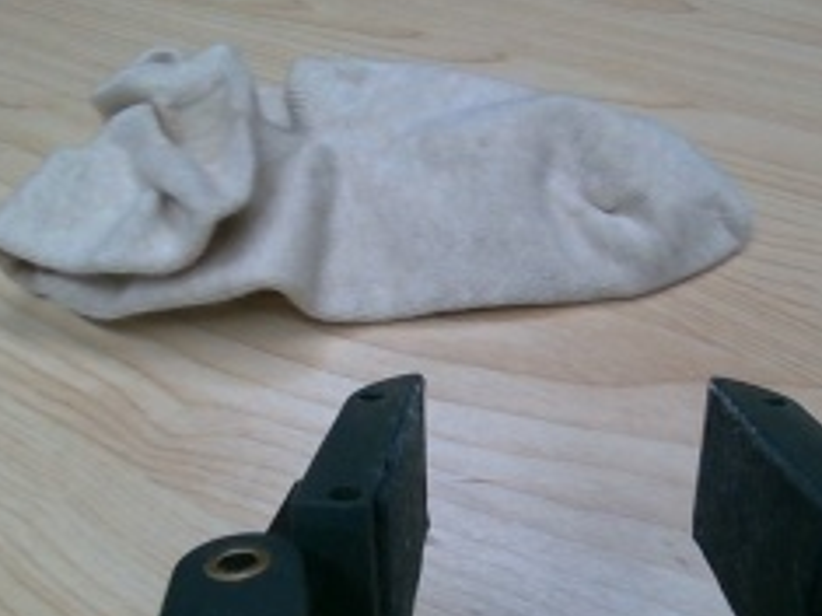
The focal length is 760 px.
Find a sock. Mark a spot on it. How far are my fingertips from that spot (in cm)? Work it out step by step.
Where the fingertips would meet: at (562, 457), depth ≈ 11.2 cm
Sock: at (459, 194), depth ≈ 18.5 cm
Ahead = object depth − fingertip depth = 18.5 − 11.2 = 7.3 cm
Right of the fingertips ≈ -1.9 cm
Down from the fingertips ≈ -6.0 cm
Distance = √(ahead² + right² + down²) = √(7.3² + (-1.9)² + (-6.0)²) = 9.6 cm
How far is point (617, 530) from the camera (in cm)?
14.6
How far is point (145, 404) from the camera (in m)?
0.164
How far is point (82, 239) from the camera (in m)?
0.166
